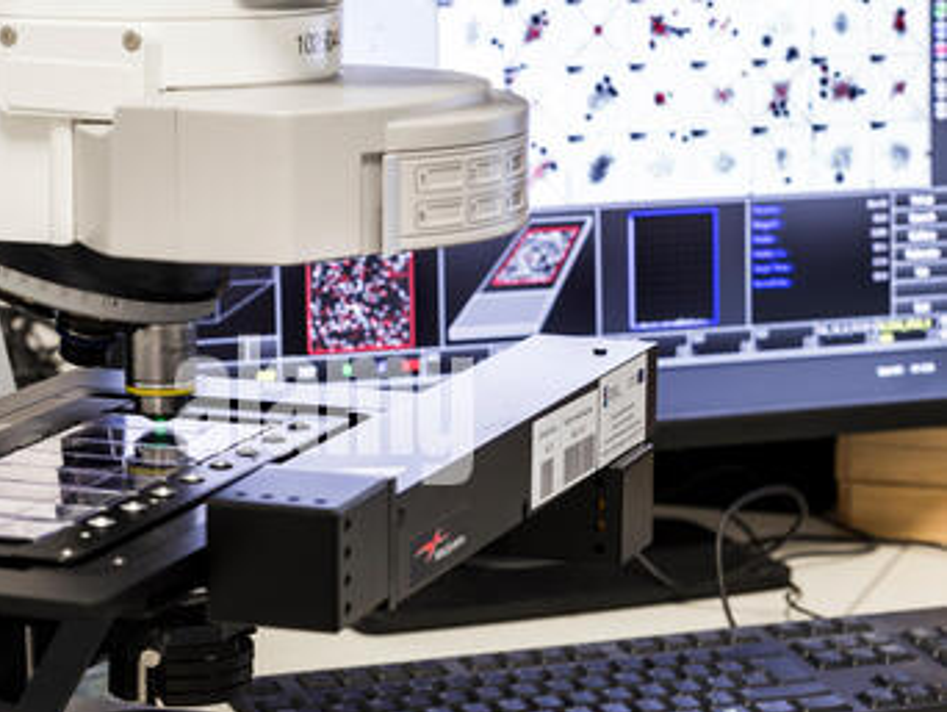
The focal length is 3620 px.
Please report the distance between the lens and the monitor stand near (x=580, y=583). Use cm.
208.4
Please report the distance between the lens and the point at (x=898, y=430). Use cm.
218.1
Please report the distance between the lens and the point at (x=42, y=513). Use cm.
161.4
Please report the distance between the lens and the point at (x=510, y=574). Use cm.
210.0
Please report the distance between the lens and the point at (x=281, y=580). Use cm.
154.6
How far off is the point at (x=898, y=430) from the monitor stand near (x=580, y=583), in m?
0.238
